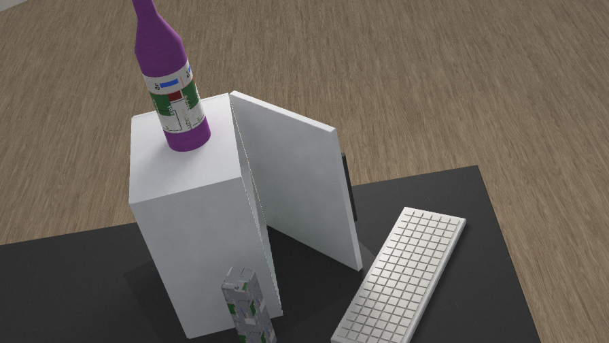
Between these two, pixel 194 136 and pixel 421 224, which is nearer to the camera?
pixel 194 136

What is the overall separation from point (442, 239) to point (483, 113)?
148.6cm

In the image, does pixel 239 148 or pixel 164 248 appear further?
pixel 239 148

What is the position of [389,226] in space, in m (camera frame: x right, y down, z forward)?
(0.172, 0.113, 1.558)

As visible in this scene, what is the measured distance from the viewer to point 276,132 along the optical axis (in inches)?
54.41

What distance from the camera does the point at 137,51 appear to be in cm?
119.6

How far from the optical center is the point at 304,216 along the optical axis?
1493 millimetres

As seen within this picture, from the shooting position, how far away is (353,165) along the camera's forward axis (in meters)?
2.768

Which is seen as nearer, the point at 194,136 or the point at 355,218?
the point at 194,136

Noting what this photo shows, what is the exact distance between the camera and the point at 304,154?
136.2 cm

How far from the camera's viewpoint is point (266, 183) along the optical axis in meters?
1.521

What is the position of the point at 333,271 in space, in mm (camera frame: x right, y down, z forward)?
(56, 195, 1489)

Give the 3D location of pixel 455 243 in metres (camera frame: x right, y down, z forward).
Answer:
(0.290, 0.140, 1.478)

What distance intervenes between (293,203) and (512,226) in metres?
1.123

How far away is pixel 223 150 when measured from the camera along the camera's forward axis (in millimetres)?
1282

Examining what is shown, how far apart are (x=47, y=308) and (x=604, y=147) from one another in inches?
74.58

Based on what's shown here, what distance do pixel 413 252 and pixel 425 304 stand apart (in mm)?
129

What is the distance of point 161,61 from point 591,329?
1436 millimetres

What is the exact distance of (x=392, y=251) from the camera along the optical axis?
1482 millimetres

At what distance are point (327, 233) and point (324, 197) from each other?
0.099 meters

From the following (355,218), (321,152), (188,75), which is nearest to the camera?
(188,75)

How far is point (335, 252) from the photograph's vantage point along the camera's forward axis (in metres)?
1.493

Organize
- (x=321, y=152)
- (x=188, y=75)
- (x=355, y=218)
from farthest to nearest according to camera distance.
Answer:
1. (x=355, y=218)
2. (x=321, y=152)
3. (x=188, y=75)
